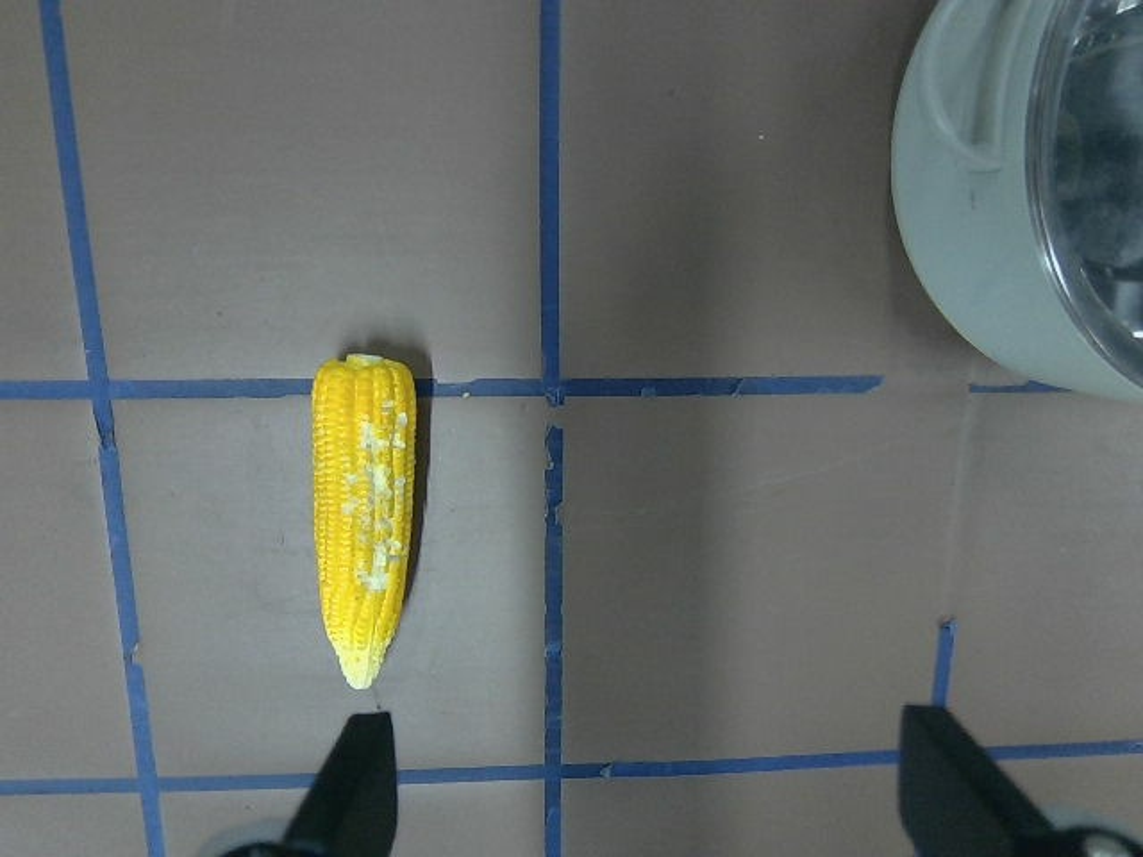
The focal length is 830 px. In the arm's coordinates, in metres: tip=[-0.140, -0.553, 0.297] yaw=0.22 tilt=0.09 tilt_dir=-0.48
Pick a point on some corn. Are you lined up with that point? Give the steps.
Corn: pixel (367, 518)
Spot straight below the gripper: (562, 441)
Gap right in the image ~ -0.102 m
Gap up in the image ~ -0.028 m
Image right, in the arm's axes = (cos(yaw), sin(yaw)) = (cos(0.22), sin(0.22)) = (0.976, 0.218)
Image up, in the arm's axes = (-sin(yaw), cos(yaw)) = (-0.218, 0.976)
Move = gap right * image right + gap up * image up = -0.102 * (0.976, 0.218) + (-0.028) * (-0.218, 0.976) = (-0.093, -0.050) m
Goal = tip + move = (-0.140, -0.553) + (-0.093, -0.050) = (-0.233, -0.603) m
Length of the move = sqrt((-0.093)**2 + (-0.050)**2) = 0.106 m
Lined up (within 0.02 m)? 0.106 >= 0.02, so no
